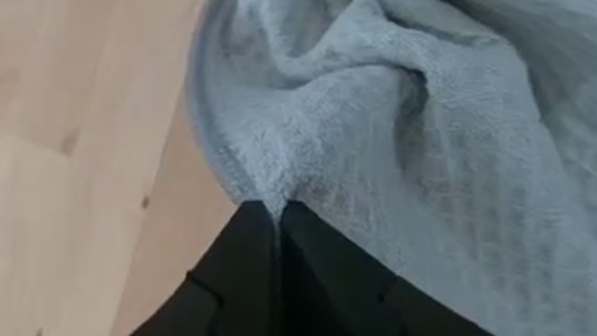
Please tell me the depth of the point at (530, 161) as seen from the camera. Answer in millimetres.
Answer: I'd estimate 154 mm.
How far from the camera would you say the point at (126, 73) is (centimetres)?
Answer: It's 25.0 cm away.
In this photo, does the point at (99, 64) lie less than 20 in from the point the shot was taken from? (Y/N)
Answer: Y
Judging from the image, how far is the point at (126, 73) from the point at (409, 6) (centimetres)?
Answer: Approximately 13.5 cm.
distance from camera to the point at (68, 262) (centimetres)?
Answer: The depth is 25.8 cm.
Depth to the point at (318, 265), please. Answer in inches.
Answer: The depth is 3.2 in.
